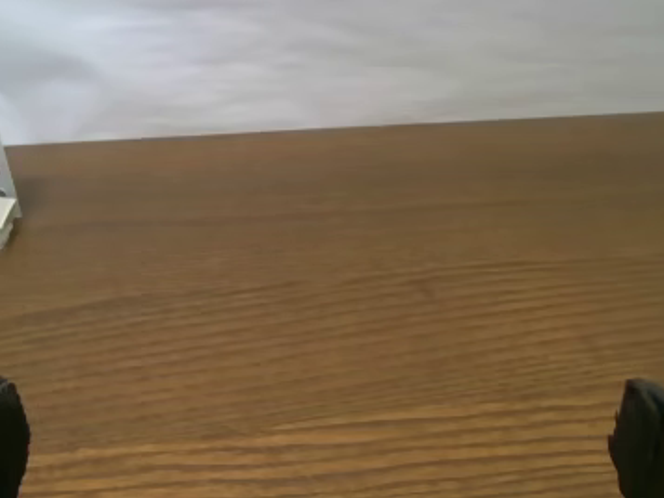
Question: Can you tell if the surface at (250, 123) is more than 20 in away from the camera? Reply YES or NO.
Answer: YES.

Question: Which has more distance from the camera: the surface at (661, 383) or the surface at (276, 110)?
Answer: The surface at (276, 110).

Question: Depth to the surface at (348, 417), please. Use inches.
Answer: About 12.6 in.

